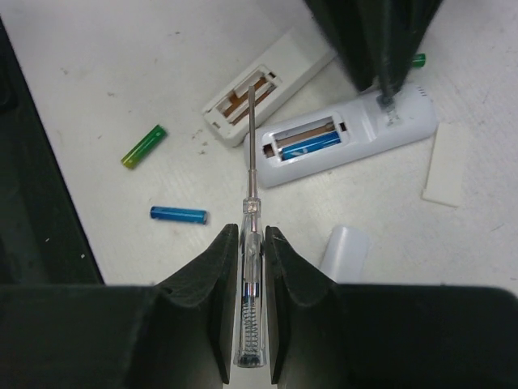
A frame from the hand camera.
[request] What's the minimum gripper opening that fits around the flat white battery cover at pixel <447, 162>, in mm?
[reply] I'd say 25 millimetres.
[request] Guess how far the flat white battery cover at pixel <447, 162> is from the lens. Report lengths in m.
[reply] Depth: 0.234 metres.
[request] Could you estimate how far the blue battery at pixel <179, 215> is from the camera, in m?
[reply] Close to 0.244 metres.
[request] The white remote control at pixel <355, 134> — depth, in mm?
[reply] It's roughly 228 millimetres from the lens.
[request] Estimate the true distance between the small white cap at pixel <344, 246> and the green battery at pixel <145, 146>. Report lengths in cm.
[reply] Looks like 17.4 centimetres.
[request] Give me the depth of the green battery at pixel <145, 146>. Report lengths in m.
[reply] Around 0.256 metres.
